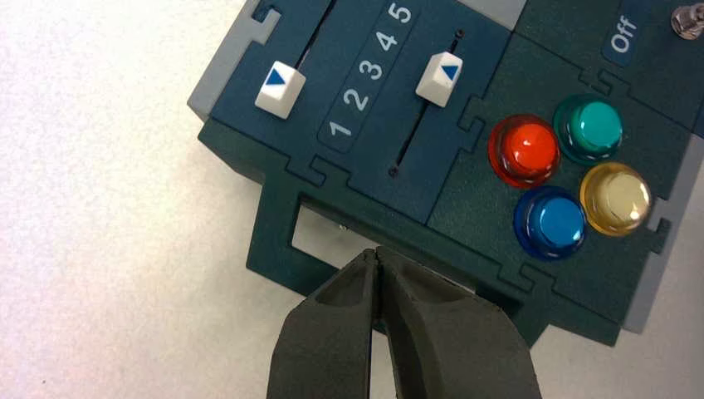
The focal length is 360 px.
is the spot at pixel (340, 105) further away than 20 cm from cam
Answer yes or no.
no
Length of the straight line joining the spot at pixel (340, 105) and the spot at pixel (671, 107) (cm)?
16
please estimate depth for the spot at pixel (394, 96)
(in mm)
154
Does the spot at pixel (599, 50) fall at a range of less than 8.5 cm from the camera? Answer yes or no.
no
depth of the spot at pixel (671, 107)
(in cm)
17
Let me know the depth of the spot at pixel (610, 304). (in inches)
6
